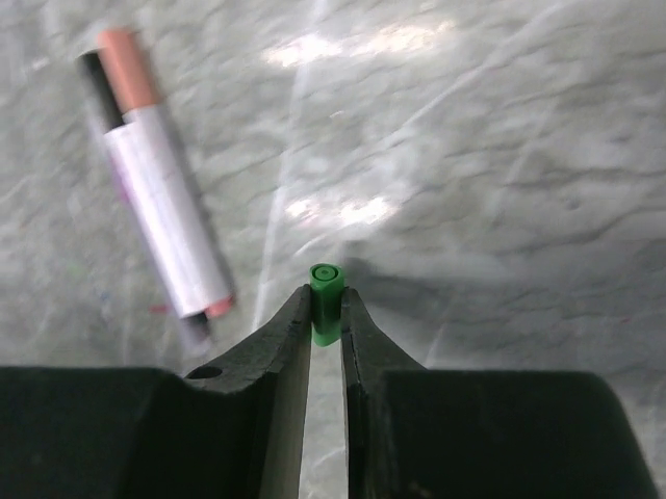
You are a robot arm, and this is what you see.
1. Distance of point (457,314) from the lens?
14.2 centimeters
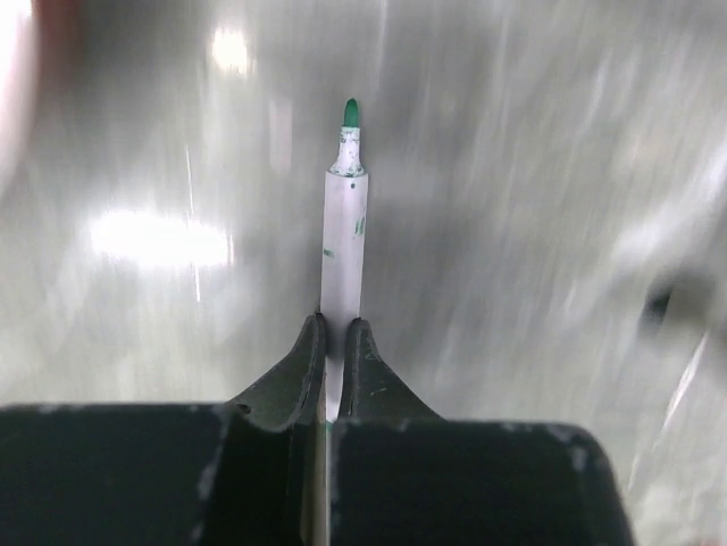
2. Distance of point (562,367) from the lens?
17.6 centimeters
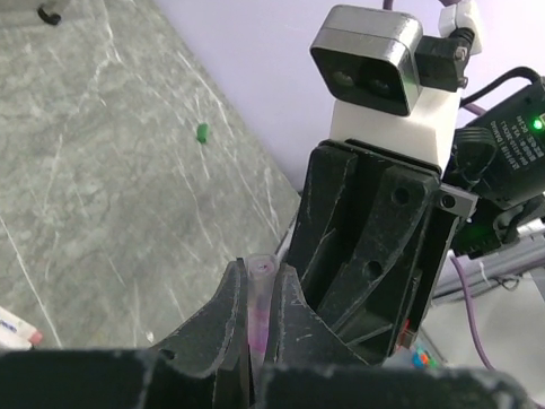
3. Distance of point (521,258) from the lens?
72.6 centimeters
